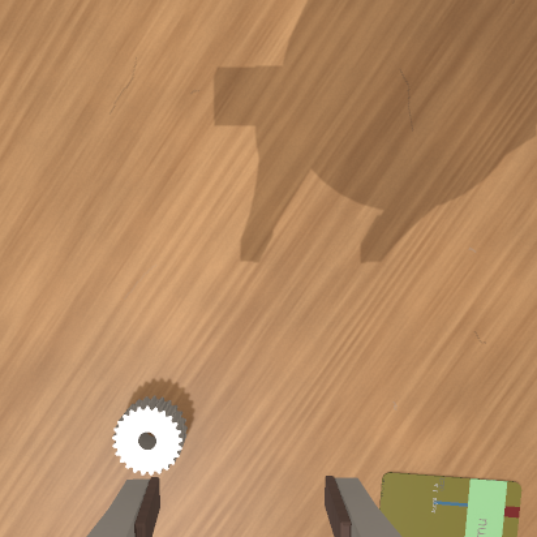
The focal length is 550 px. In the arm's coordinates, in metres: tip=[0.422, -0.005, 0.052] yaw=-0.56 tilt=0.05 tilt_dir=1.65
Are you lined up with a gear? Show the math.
Gear: at (145, 445)
Spot straight below the gripper: (248, 384)
Offset right in the picture ~ -0.040 m
Offset up in the picture ~ -0.021 m
Picture right, in the arm's axes = (cos(yaw), sin(yaw)) = (cos(-0.56), sin(-0.56)) = (0.847, -0.531)
Picture up, in the arm's axes = (-sin(yaw), cos(yaw)) = (0.531, 0.847)
Move = offset right * picture right + offset up * picture up = -0.040 * (0.847, -0.531) + (-0.021) * (0.531, 0.847) = (-0.045, 0.003) m
Target = tip + move = (0.422, -0.005) + (-0.045, 0.003) = (0.377, -0.002) m
Length of the move = sqrt((-0.045)**2 + 0.003**2) = 0.045 m
Lined up (within 0.02 m)? 0.045 >= 0.02, so no
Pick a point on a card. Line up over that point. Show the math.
Card: at (458, 528)
Spot straight below the gripper: (248, 384)
Offset right in the picture ~ 0.082 m
Offset up in the picture ~ -0.057 m
Picture right, in the arm's axes = (cos(yaw), sin(yaw)) = (cos(-0.56), sin(-0.56)) = (0.847, -0.531)
Picture up, in the arm's axes = (-sin(yaw), cos(yaw)) = (0.531, 0.847)
Move = offset right * picture right + offset up * picture up = 0.082 * (0.847, -0.531) + (-0.057) * (0.531, 0.847) = (0.039, -0.092) m
Target = tip + move = (0.422, -0.005) + (0.039, -0.092) = (0.461, -0.097) m
Length of the move = sqrt(0.039**2 + (-0.092)**2) = 0.100 m
Lined up to begin with (within 0.02 m)? 0.100 >= 0.02, so no
